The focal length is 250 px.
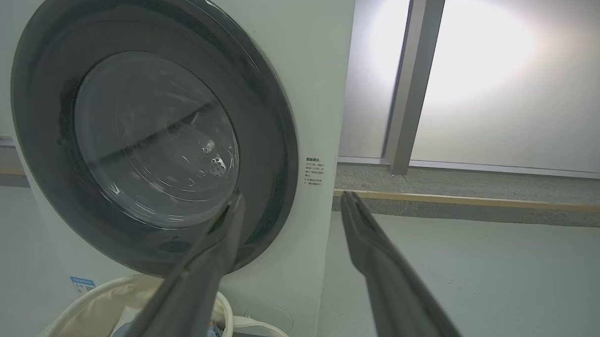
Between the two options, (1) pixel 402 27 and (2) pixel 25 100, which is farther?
(1) pixel 402 27

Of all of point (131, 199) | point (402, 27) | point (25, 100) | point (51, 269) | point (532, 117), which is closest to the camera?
point (25, 100)

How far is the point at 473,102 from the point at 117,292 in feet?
5.01

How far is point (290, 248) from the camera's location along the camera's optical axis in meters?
0.46

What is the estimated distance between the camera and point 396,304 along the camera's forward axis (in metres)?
0.07

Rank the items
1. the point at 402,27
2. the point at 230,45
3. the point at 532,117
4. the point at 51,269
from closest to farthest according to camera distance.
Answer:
1. the point at 230,45
2. the point at 51,269
3. the point at 402,27
4. the point at 532,117

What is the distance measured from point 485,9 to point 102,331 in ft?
5.49

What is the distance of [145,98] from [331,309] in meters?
0.68

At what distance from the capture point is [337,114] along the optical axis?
0.36m

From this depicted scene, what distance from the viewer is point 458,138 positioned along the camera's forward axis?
1.28 metres

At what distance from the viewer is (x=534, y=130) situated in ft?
4.01

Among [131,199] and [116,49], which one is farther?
[131,199]

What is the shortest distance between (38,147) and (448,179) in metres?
1.52

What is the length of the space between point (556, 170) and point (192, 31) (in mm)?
1828

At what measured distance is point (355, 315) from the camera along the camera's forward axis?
26.64 inches

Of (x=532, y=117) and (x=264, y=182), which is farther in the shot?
(x=532, y=117)

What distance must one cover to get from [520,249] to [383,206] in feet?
1.83

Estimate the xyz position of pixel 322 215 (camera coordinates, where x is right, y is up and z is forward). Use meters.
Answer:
(0.038, -0.080, 0.426)

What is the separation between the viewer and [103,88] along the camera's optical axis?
38.9 cm

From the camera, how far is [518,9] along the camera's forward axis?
1.03 m

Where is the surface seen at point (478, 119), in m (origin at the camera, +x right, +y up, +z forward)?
(0.893, 0.245, 1.232)

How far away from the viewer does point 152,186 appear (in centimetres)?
49.1

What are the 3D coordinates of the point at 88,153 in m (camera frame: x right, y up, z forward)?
(-0.390, 0.027, 0.428)
